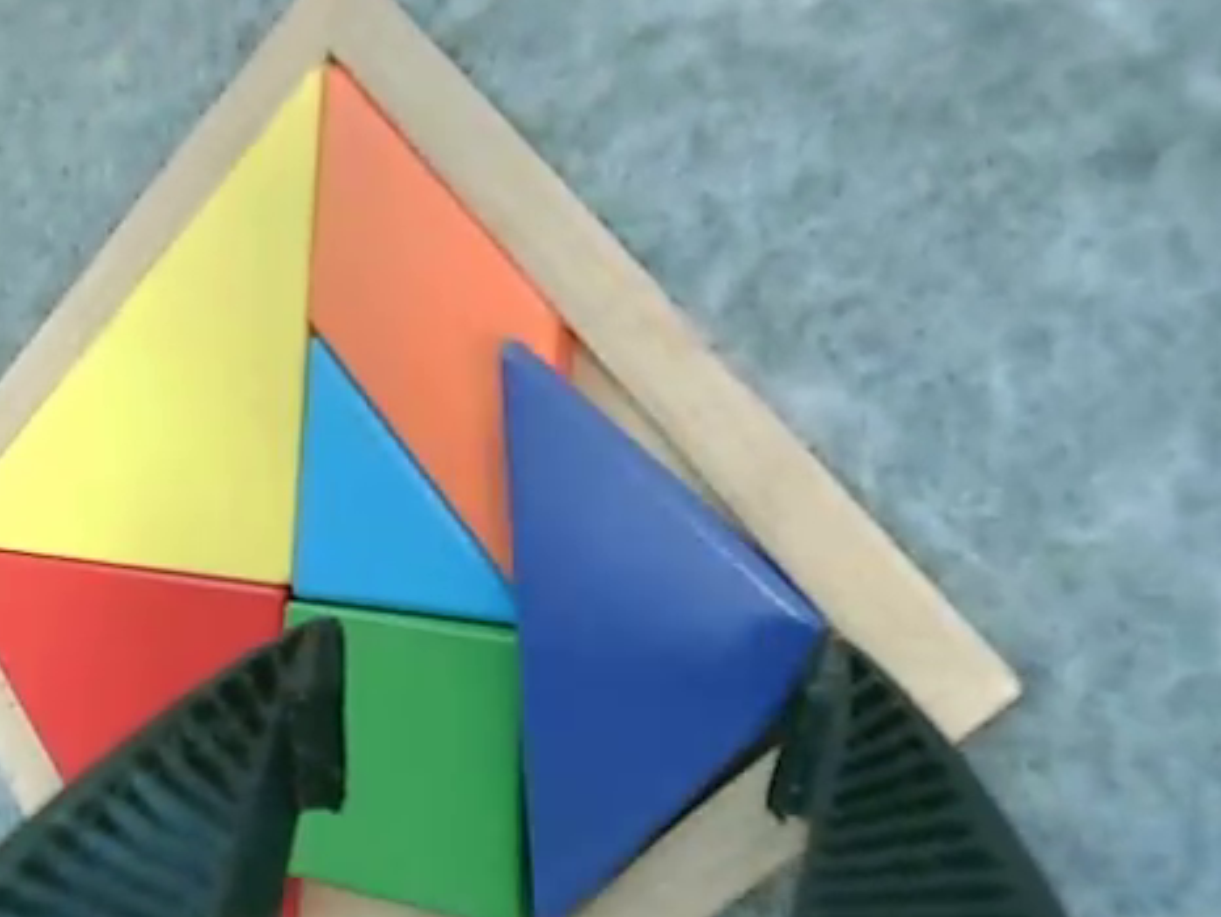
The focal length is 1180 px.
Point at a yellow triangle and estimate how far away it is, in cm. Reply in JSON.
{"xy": [161, 399], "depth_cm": 16.4}
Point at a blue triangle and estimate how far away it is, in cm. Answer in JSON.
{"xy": [632, 624], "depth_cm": 13.0}
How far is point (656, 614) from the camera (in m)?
0.129
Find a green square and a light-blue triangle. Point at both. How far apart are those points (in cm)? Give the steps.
Green square: at (423, 766), depth: about 14.2 cm
Light-blue triangle: at (370, 501), depth: about 14.6 cm
Difference in the image plane: about 3.2 cm
Depth difference = 14.6 - 14.2 = 0.4 cm
Total distance = sqrt(difference in the image plane^2 + depth difference^2) = sqrt(3.2^2 + 0.4^2) = 3.2 cm
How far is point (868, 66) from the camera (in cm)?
12.7
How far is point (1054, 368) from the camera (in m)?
0.118
